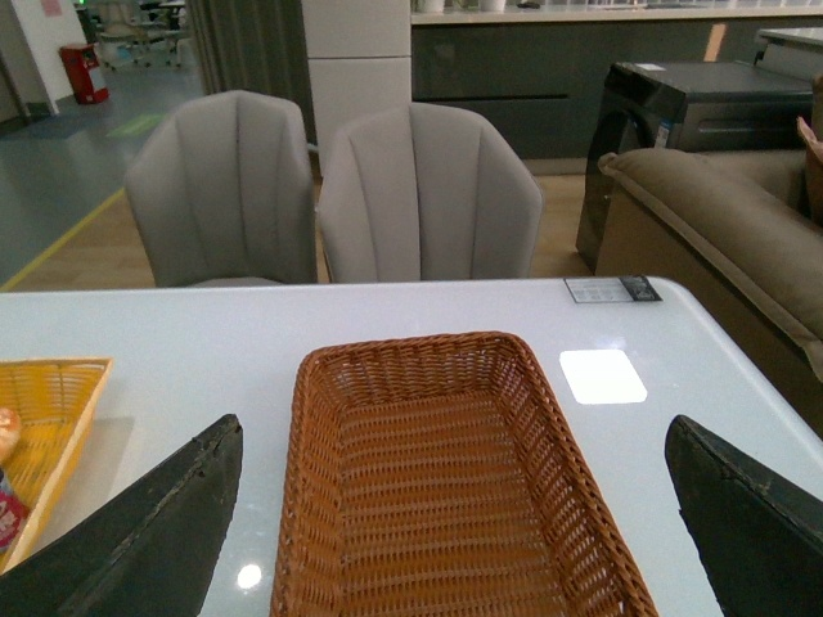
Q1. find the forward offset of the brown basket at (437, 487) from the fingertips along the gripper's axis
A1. About 25.7 cm, forward only.

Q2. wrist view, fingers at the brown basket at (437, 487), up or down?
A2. Move the hand down.

